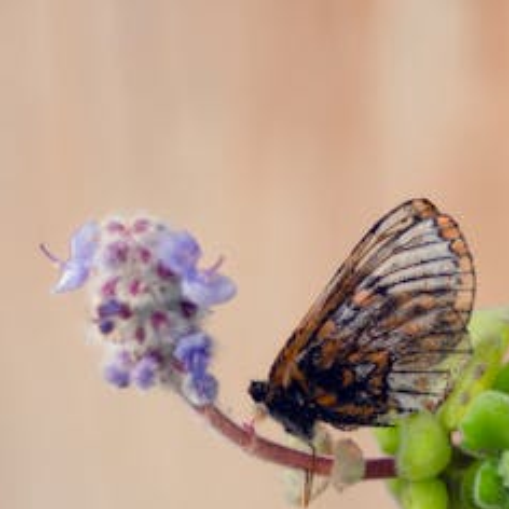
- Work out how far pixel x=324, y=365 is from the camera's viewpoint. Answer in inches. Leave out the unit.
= 7.9
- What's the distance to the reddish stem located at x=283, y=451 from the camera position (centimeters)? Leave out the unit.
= 20.1
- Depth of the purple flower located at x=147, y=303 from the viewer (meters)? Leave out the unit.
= 0.192
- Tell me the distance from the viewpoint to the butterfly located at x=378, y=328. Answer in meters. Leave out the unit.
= 0.200
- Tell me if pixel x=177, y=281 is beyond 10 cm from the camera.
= Yes.
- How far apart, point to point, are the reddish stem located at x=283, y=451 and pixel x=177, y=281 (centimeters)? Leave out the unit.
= 2.1
